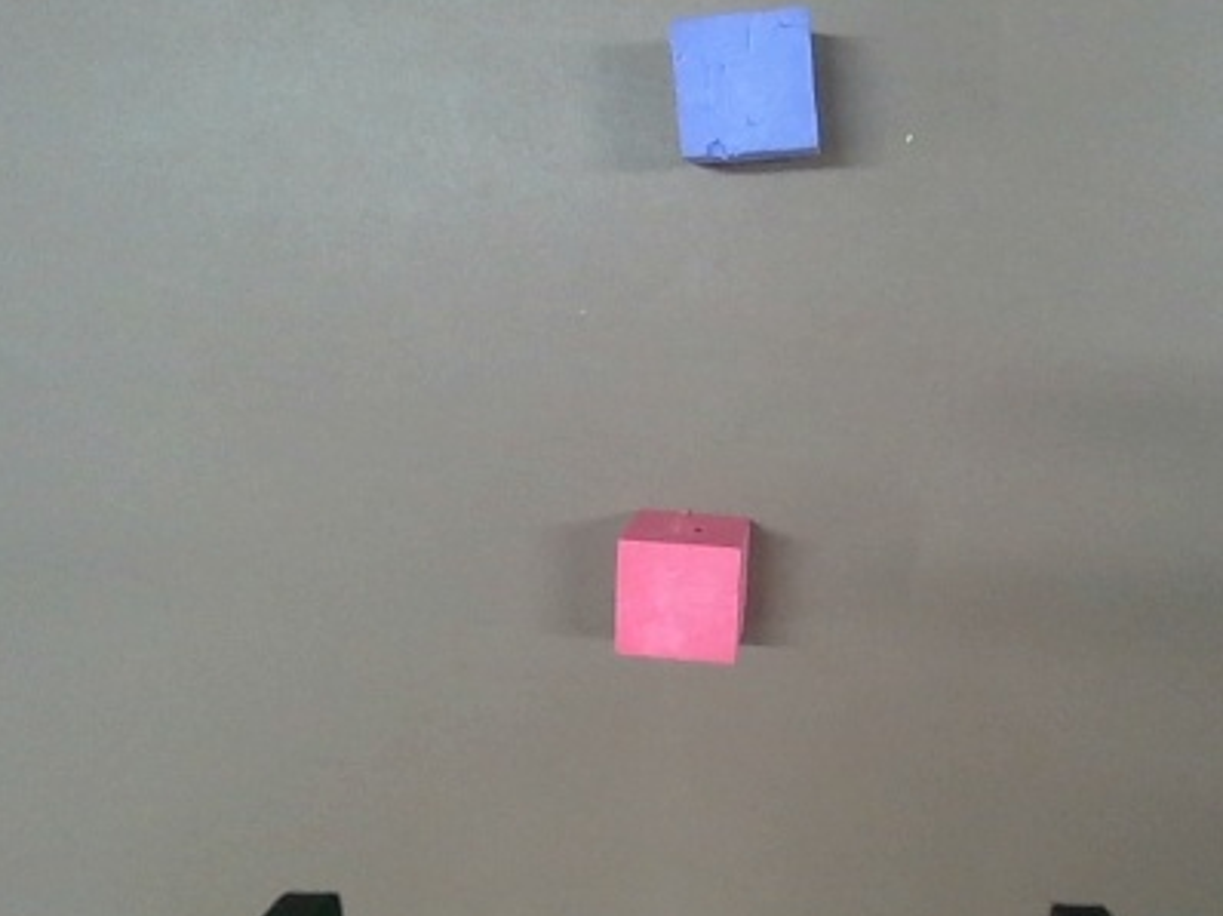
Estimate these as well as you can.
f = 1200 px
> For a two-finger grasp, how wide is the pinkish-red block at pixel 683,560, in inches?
About 2.4 in.
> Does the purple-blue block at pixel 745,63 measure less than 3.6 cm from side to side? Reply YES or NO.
NO.
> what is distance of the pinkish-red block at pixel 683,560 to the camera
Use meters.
About 0.574 m.
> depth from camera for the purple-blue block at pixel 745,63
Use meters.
About 0.520 m.
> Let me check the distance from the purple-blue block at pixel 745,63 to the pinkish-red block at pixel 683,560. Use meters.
About 0.228 m.
